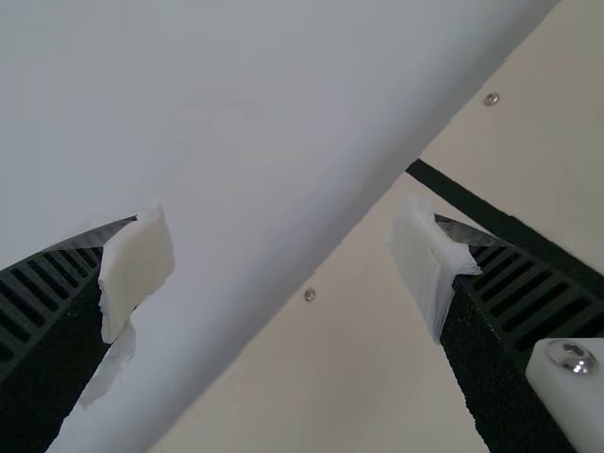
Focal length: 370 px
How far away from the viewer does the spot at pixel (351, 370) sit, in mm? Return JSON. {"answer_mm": 312}
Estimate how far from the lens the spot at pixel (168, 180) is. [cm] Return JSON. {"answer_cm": 33.1}
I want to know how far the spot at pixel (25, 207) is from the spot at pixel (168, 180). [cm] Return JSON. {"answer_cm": 11.4}
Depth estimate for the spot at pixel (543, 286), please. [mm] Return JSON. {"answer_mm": 77}
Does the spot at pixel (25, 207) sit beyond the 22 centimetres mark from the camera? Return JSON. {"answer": true}
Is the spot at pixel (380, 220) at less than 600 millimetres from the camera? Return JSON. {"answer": true}
